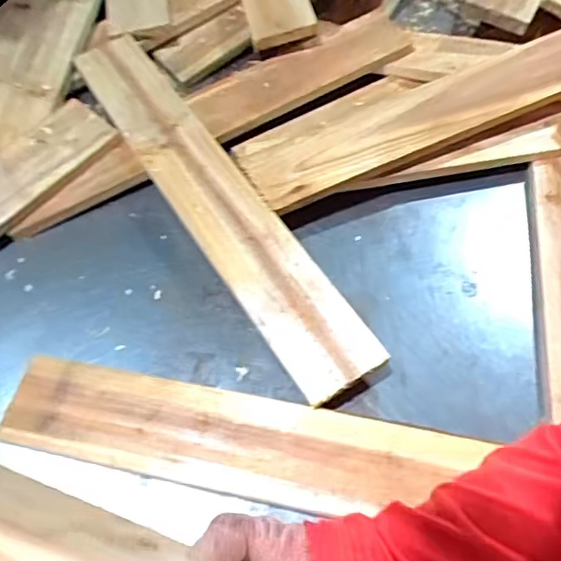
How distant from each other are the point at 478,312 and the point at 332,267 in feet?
0.482

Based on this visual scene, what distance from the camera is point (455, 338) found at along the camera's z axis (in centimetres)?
51.1

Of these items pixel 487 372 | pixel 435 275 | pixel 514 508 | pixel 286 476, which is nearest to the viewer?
pixel 514 508

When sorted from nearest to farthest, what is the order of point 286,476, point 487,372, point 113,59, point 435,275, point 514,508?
point 514,508 → point 286,476 → point 487,372 → point 435,275 → point 113,59

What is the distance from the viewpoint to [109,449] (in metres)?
0.441

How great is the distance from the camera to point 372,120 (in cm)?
59.2

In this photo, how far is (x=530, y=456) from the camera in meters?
0.307

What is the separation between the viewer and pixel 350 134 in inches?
23.06

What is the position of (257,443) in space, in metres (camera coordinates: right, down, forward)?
(-0.018, 0.132, 0.442)

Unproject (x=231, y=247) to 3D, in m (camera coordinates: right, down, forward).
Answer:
(-0.047, -0.031, 0.522)

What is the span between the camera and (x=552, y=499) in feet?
0.949

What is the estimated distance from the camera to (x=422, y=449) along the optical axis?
429 millimetres

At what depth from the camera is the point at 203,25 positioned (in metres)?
0.727

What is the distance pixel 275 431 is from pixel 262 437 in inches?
0.46

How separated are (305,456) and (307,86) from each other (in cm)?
42.8

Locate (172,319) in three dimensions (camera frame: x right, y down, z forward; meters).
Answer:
(-0.104, 0.038, 0.526)

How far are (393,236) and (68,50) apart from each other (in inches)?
18.08

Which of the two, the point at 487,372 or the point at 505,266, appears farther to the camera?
the point at 505,266

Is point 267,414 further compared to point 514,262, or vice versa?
point 514,262

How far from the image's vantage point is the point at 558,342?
491mm

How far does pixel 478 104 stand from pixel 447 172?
0.076m

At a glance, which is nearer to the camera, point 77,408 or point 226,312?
point 77,408

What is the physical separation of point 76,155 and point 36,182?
0.051 metres
